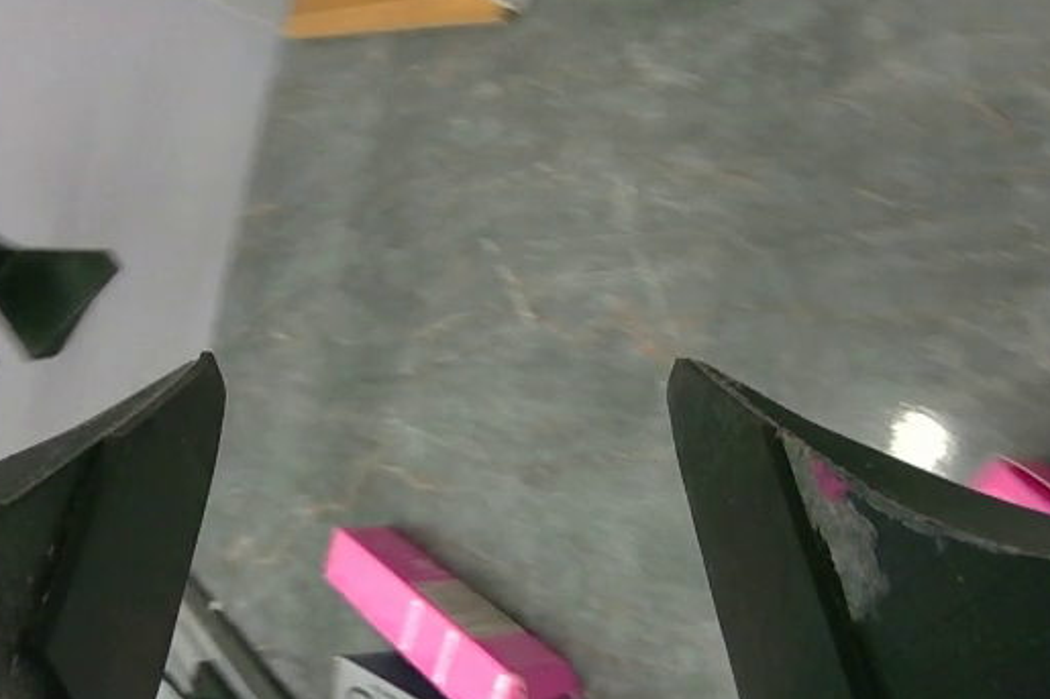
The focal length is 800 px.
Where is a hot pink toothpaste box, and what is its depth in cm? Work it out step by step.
Position in the image: (488, 665)
Endpoints: (423, 673), (487, 602)
Size in pixels = sqrt((487 - 423)^2 + (673 - 602)^2) = 96 px
True size: about 4.6 cm
Depth = focal length * true size / size in pixels = 800 * 4.6 / 96 = 38.3 cm
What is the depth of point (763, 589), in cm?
10.7
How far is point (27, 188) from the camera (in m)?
0.686
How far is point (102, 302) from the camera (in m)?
0.739
